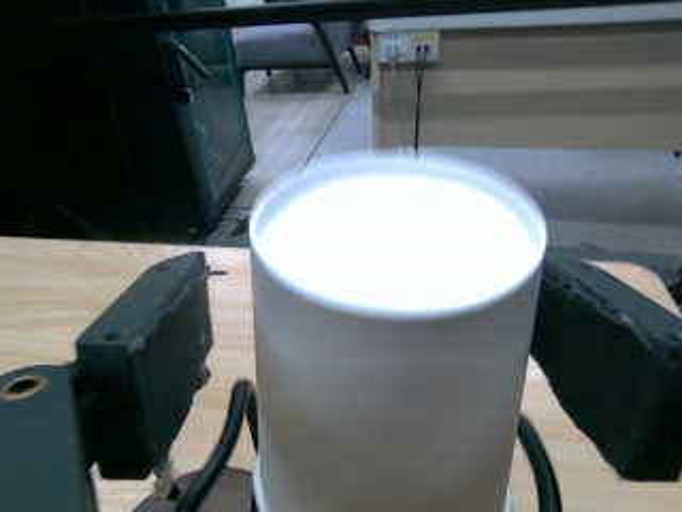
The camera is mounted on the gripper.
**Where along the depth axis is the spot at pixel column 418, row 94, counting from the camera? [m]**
About 1.376 meters.

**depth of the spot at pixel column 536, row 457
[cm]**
About 14.5 centimeters.

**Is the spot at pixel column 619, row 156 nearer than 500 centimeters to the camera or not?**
Yes.

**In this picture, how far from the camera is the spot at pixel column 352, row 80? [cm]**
About 329.0 centimeters.

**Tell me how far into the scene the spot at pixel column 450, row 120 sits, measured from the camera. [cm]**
About 141.1 centimeters.

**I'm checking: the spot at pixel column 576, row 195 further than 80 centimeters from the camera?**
Yes.

